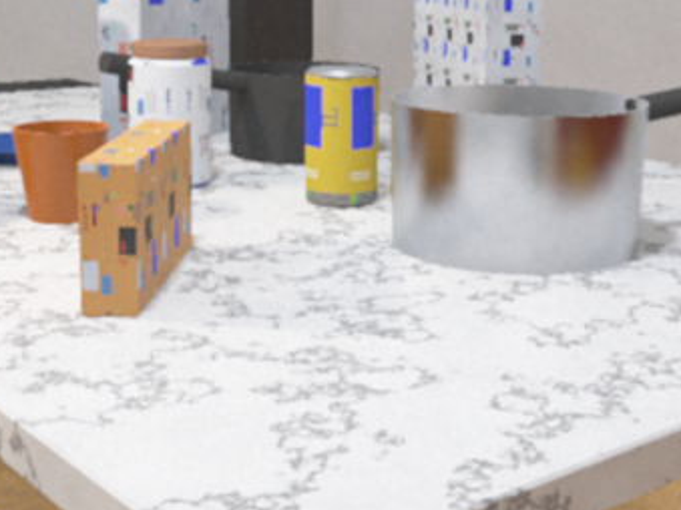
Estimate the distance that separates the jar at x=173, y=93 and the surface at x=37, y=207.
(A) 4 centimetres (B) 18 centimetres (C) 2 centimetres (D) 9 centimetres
B
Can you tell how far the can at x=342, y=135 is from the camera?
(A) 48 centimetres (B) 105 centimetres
B
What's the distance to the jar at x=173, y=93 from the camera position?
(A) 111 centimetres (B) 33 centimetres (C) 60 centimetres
A
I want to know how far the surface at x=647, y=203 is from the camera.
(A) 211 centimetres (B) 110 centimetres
B
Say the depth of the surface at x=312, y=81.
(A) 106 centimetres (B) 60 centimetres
A
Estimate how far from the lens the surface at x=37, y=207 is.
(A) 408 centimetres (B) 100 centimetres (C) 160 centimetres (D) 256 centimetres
B
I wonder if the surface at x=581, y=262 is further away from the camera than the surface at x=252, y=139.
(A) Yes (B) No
B
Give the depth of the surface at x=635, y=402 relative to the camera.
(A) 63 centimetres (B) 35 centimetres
A
